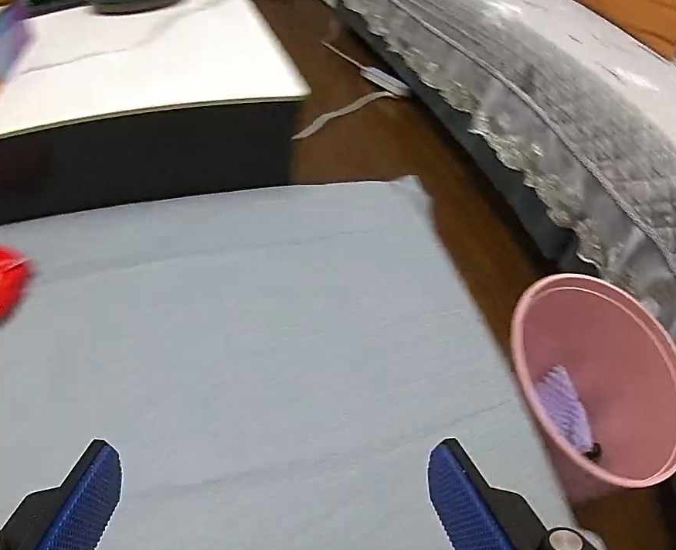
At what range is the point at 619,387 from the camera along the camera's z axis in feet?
1.714

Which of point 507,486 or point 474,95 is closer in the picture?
point 507,486

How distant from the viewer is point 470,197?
1.035 metres

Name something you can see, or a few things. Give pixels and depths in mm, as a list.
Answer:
- grey-covered table (246, 357): 327 mm
- white table (153, 71): 402 mm
- grey quilted sofa (624, 110): 606 mm
- purple scrap (562, 408): 546 mm
- pink bin (633, 357): 501 mm

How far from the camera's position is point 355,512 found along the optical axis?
0.267m

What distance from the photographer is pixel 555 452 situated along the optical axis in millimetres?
360

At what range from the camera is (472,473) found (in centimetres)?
9.5

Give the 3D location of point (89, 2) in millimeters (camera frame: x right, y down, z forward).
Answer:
(-329, -394, 522)

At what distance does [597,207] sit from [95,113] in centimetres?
71.2

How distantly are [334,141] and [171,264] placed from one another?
0.799 meters

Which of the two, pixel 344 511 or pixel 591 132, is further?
pixel 591 132

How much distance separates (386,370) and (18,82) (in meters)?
0.446

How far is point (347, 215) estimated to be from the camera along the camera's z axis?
44.3 cm

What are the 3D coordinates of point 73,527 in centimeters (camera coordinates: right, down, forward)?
(-5.0, 4.8, 7.2)

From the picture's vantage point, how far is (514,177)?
0.891 metres

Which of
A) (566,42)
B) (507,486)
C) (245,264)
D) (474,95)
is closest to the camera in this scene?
(507,486)

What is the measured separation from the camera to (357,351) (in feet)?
1.137

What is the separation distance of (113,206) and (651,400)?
624mm
